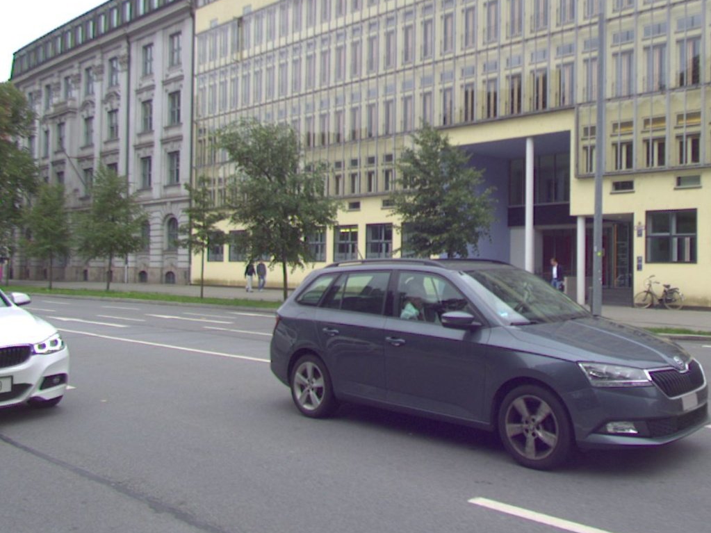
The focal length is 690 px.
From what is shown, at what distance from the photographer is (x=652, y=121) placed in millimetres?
24441

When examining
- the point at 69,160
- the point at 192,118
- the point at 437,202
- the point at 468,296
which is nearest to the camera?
the point at 468,296

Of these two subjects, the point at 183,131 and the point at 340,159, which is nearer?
the point at 340,159

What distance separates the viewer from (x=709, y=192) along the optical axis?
908 inches

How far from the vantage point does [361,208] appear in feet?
118

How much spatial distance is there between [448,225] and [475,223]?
90 cm

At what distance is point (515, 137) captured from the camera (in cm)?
2931

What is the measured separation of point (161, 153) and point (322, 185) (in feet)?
94.0

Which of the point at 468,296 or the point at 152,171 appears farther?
the point at 152,171

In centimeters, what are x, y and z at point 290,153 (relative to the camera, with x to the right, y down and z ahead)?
(-247, -428, 2733)

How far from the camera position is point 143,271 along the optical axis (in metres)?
53.6

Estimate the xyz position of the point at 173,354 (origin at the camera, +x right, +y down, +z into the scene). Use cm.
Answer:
(-285, 134, 1139)

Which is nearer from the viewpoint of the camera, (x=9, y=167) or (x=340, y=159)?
(x=340, y=159)

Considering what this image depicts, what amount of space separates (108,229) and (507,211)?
21154 millimetres

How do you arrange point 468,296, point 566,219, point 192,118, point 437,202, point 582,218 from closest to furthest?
1. point 468,296
2. point 437,202
3. point 582,218
4. point 566,219
5. point 192,118

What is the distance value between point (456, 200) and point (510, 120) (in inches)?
428

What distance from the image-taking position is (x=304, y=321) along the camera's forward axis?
662 centimetres

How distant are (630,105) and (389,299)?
2154 centimetres

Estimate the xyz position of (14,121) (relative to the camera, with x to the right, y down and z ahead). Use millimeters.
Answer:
(-27619, -11591, 59527)

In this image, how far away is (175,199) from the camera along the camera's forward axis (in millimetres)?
49440

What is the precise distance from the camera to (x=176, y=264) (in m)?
50.1

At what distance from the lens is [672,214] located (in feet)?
79.6

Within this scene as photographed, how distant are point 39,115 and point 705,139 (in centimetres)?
6154
